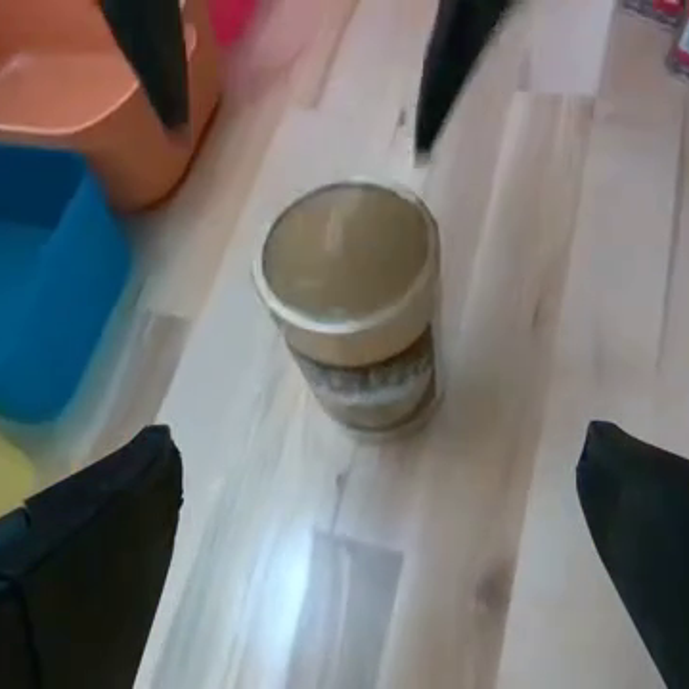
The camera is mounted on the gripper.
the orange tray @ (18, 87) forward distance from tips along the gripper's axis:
364 mm
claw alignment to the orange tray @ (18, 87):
220 mm left / 82 mm up
